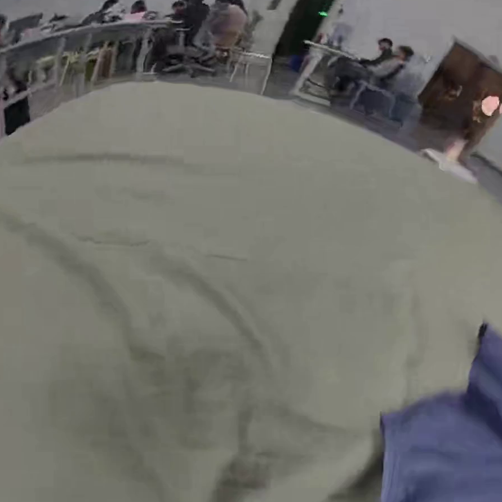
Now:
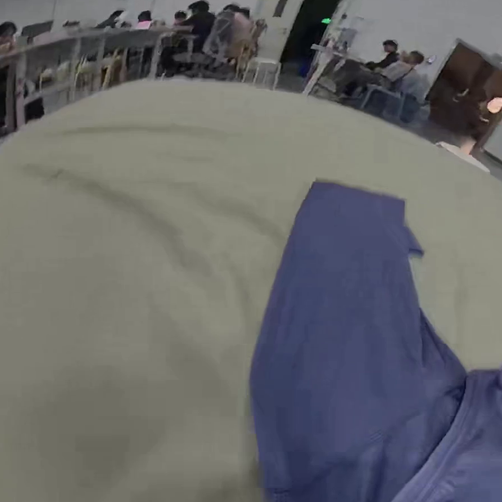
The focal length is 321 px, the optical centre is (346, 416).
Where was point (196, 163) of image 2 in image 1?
[155, 207]
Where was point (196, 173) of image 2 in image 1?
[153, 223]
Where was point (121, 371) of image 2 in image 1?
[84, 475]
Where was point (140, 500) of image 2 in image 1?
out of view
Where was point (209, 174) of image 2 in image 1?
[166, 224]
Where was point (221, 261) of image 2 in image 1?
[169, 346]
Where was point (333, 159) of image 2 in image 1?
[302, 190]
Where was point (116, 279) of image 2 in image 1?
[71, 369]
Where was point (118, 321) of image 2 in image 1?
[76, 421]
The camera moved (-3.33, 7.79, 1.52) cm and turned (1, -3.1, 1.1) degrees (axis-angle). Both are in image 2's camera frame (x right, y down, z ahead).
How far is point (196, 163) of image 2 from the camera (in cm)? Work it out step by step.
Same point in image 1: (155, 207)
Lens distortion: too large to triangulate
Depth ~ 30.3 cm
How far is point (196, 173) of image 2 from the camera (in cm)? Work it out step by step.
Same point in image 1: (153, 223)
Lens distortion: too large to triangulate
Depth ~ 29.1 cm
